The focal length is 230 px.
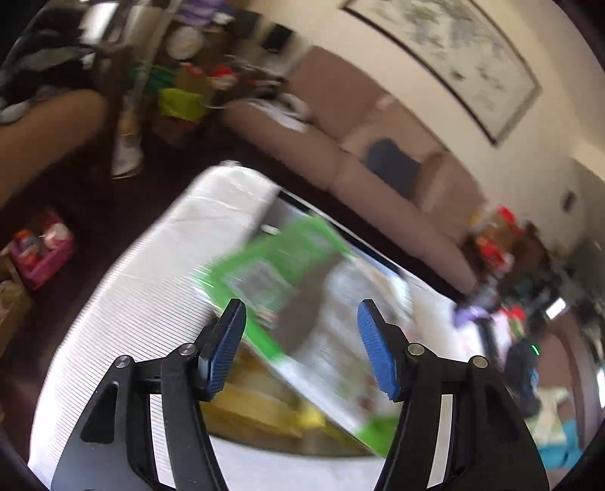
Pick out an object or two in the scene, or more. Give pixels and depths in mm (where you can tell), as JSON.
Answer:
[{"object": "pink bin", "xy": [42, 249]}, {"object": "beige sofa", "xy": [378, 195], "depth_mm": 1092}, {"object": "bag", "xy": [287, 272]}]

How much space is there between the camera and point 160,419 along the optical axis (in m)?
0.16

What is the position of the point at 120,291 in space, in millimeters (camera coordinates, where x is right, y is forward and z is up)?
(-226, 225, -60)

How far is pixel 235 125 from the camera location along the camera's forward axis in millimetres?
903

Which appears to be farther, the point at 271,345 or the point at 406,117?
the point at 406,117

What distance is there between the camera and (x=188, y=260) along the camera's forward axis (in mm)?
317

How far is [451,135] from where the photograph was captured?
141.0 cm

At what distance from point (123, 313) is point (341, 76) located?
1564mm

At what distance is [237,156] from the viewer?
1002mm

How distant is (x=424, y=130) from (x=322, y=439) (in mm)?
1672

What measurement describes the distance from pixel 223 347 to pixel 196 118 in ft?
3.98

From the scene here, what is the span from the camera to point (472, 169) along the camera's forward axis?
1535 millimetres

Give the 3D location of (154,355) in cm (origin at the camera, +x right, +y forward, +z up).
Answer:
(-16.9, 21.0, -13.0)

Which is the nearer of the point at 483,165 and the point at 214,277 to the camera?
the point at 214,277

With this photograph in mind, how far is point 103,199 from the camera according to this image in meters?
0.65

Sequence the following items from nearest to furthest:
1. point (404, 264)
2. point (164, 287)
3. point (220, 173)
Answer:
point (164, 287) < point (220, 173) < point (404, 264)

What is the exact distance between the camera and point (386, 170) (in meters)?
1.25

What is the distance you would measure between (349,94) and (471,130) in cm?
109.6
